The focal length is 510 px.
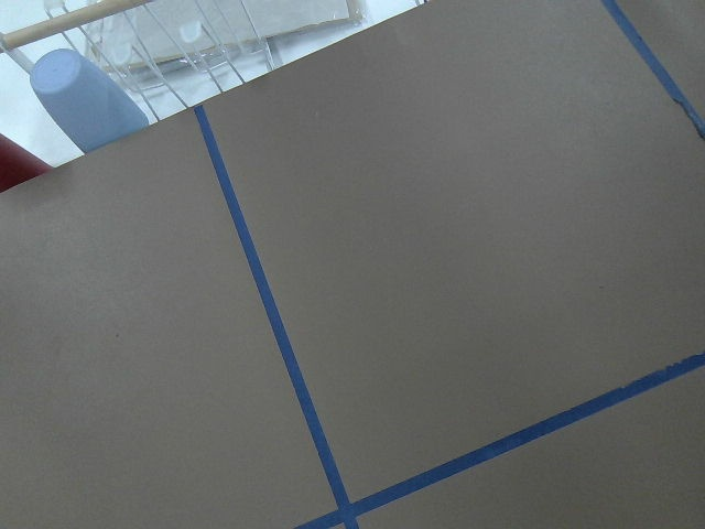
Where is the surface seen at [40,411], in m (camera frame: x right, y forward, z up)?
(-0.277, 0.453, -0.128)

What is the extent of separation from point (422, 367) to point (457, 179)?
0.557 feet

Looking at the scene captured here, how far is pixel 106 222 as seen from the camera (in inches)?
19.47

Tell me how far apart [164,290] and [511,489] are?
1.105 ft

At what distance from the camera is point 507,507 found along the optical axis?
385 millimetres

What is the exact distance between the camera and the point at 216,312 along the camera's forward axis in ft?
1.496

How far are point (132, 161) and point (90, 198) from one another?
0.179 feet

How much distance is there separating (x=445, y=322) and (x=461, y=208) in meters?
0.102

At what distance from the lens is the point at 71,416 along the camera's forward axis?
448mm

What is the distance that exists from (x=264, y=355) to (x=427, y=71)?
0.307 m

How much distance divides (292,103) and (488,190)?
0.208 m

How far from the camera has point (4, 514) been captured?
433mm

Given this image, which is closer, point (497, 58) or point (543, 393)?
point (543, 393)

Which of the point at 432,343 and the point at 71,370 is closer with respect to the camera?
the point at 432,343

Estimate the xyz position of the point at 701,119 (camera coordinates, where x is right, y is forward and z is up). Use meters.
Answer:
(0.303, 0.444, 0.129)

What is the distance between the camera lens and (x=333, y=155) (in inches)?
18.96

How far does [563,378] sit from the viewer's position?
404mm

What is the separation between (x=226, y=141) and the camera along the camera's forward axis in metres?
0.501

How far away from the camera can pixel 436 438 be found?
0.405 meters

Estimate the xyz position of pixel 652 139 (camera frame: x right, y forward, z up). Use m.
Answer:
(0.261, 0.445, 0.111)

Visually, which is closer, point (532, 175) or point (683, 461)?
point (683, 461)
